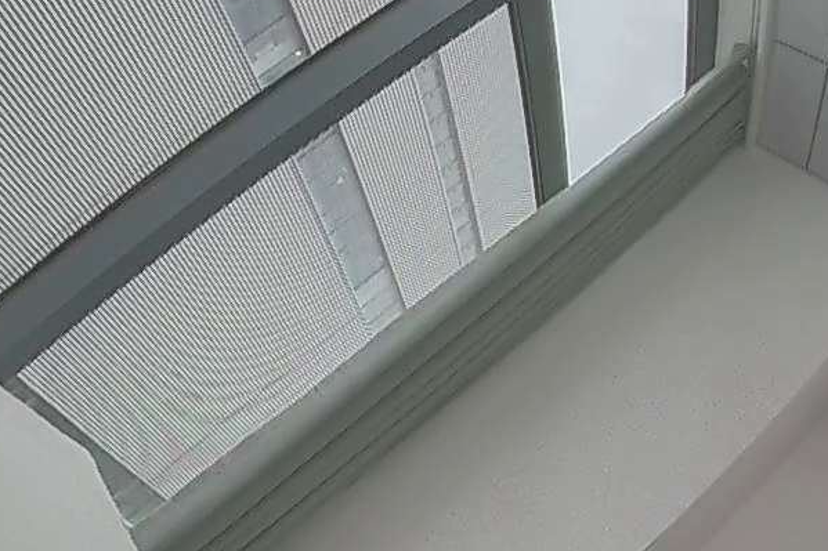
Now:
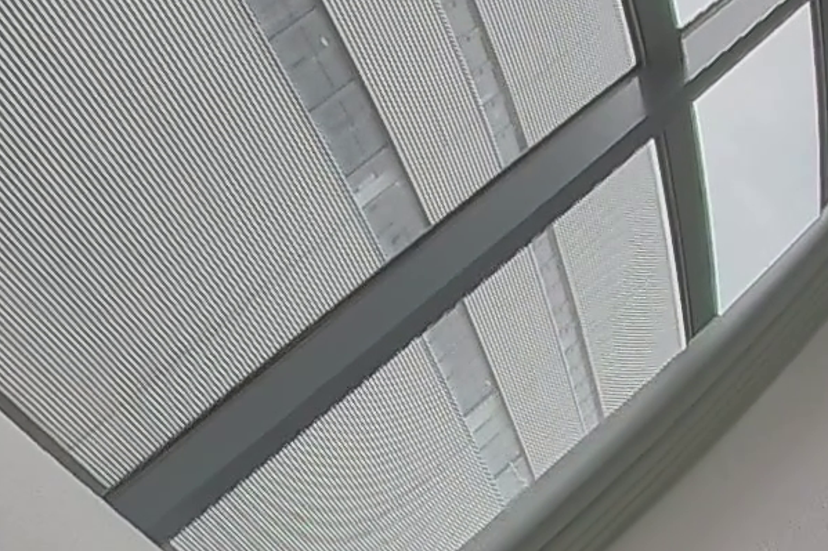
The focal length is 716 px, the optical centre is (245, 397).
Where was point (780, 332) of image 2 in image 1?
[629, 208]
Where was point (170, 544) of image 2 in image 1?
[16, 380]
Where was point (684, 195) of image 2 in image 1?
[536, 69]
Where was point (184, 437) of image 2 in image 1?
[27, 279]
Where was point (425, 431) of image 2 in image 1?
[263, 280]
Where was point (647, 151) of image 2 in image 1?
[493, 26]
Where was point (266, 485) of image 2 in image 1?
[106, 326]
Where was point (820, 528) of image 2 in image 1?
[653, 396]
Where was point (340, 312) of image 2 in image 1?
[180, 162]
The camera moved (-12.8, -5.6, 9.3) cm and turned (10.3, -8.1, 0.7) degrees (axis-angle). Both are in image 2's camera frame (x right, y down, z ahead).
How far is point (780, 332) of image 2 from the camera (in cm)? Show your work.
Match in image 1: (629, 208)
Lens distortion: too large to triangulate
Estimated depth ≈ 194.0 cm
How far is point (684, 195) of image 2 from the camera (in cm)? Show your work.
Match in image 1: (536, 69)
Lens distortion: too large to triangulate
Estimated depth ≈ 171.6 cm
